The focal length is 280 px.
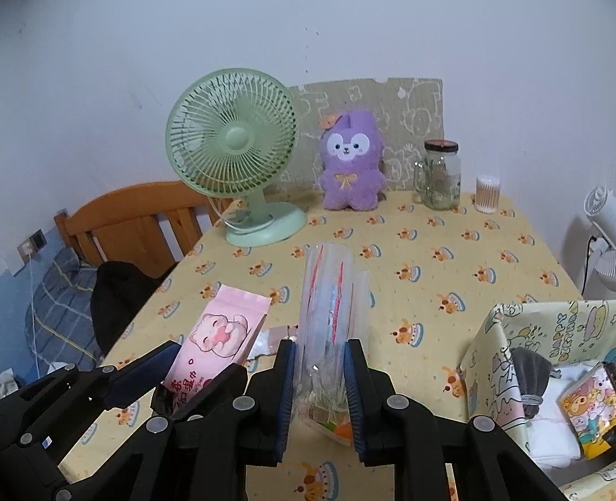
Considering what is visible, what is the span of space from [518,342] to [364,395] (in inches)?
7.77

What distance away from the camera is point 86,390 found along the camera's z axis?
86 millimetres

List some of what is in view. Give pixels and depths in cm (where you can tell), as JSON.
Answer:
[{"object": "yellow cartoon-print fabric bin", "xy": [565, 324]}, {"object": "clear plastic bag", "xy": [330, 301]}, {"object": "storage bin", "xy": [496, 329], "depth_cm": 16.3}]

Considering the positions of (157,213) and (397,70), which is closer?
(397,70)

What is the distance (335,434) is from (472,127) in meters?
0.668

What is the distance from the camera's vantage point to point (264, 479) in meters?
0.180

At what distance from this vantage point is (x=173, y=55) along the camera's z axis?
56.1 cm

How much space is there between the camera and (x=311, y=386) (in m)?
0.114

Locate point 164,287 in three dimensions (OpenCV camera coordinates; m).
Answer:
(-0.260, 0.062, 0.463)

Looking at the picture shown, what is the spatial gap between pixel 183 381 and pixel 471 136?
0.705m

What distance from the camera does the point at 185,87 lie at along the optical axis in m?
0.610

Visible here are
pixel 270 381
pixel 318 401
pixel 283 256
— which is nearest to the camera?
pixel 270 381

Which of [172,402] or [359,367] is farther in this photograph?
[172,402]

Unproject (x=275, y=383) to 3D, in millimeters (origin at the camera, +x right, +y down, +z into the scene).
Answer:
(-11, 44, 87)

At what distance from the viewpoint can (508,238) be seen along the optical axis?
423 millimetres

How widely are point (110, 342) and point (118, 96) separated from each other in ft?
2.426

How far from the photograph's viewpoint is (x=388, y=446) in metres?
0.059

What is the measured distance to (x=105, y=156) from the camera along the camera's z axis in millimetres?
752
